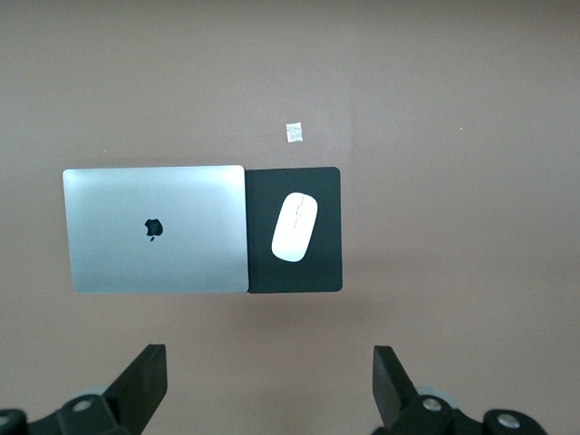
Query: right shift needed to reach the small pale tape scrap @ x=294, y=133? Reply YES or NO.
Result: YES
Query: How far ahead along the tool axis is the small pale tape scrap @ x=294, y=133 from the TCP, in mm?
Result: 414 mm
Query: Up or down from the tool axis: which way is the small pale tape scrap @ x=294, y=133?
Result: up
